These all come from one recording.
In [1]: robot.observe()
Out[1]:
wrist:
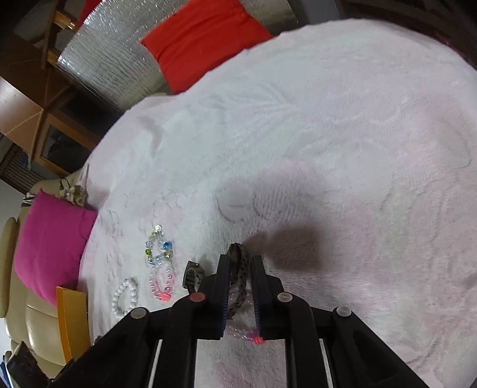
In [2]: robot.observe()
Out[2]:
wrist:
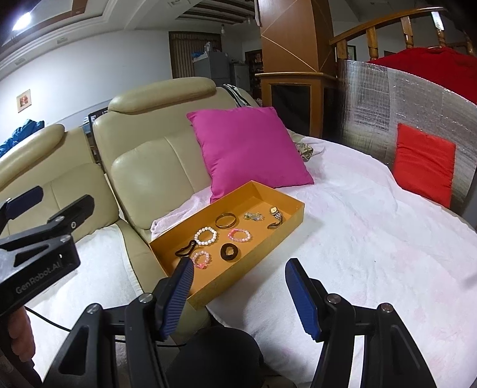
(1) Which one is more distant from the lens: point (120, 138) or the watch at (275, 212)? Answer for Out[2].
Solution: point (120, 138)
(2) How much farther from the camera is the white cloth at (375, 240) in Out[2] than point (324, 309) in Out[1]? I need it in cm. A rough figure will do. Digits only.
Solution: 32
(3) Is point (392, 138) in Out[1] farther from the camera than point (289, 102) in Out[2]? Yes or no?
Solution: No.
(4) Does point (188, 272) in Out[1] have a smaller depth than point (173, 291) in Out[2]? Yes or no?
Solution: No.
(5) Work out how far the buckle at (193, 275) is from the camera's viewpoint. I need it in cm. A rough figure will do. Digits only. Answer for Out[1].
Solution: 16
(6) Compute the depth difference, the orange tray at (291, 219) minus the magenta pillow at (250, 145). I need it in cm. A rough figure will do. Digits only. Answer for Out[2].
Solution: -19
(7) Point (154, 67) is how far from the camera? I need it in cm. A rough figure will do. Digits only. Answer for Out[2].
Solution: 333
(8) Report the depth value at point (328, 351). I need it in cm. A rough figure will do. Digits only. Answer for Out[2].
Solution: 5
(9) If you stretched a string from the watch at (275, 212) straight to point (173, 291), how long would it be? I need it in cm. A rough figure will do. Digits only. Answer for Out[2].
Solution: 47
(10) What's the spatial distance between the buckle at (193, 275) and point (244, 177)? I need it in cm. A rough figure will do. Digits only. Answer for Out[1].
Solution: 10
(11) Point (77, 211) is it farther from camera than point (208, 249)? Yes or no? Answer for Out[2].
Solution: No.
